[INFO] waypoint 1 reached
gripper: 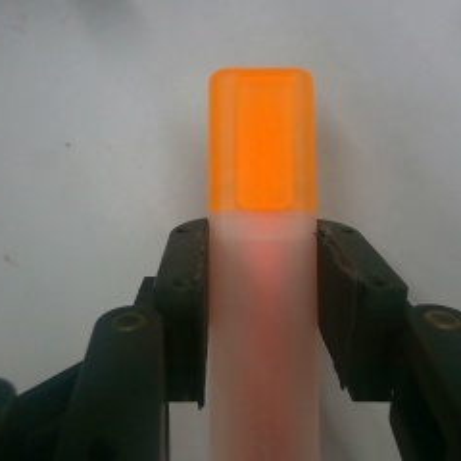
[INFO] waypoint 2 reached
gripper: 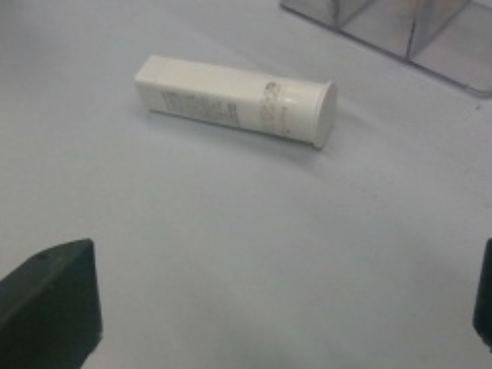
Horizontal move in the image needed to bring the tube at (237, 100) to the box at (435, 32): right.
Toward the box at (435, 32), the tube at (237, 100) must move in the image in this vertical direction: up.
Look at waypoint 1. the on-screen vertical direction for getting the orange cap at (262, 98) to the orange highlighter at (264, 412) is down
